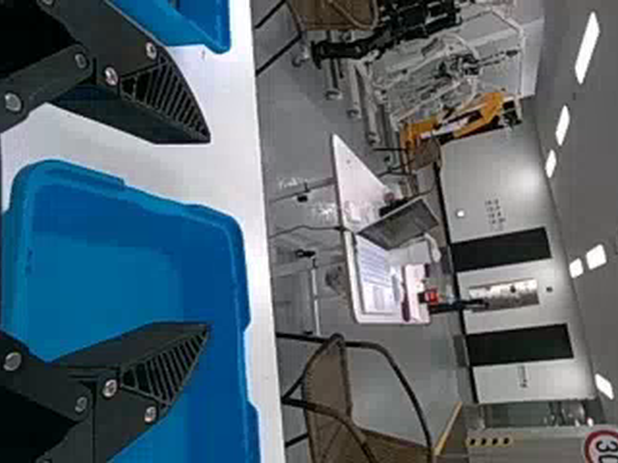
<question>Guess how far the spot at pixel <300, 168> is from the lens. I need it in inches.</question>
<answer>110.3 in</answer>
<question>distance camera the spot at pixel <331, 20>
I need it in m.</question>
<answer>2.070 m</answer>
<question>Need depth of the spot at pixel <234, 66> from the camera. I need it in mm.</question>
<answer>698 mm</answer>
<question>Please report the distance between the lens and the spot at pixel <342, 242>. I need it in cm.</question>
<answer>121.6 cm</answer>
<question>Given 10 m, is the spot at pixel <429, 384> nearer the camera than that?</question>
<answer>yes</answer>
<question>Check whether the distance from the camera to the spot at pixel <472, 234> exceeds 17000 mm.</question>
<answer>no</answer>
